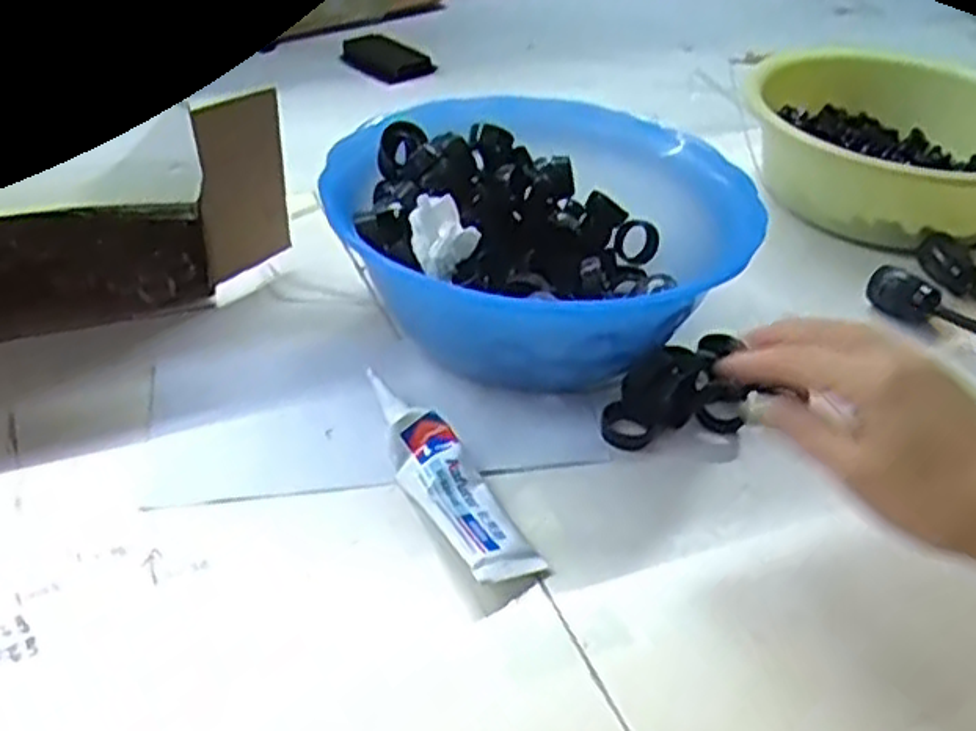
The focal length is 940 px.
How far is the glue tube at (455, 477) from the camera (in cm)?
46.6
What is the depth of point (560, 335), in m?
0.508
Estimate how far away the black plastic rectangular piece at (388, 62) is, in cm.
92.4
